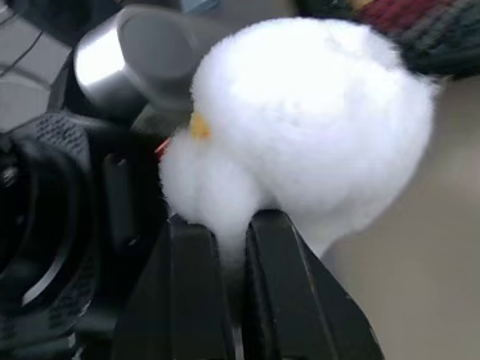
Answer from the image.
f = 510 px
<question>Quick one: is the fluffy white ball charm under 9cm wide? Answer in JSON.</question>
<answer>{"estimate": true}</answer>
